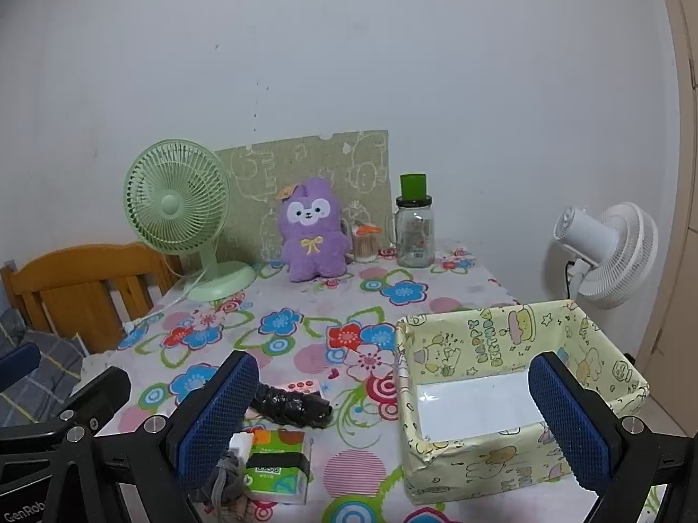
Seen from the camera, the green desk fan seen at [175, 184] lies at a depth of 45.7 centimeters.
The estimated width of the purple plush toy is 12.5 centimeters.
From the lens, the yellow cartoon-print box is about 32.0 centimeters away.
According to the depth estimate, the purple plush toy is 62.9 centimeters from the camera.
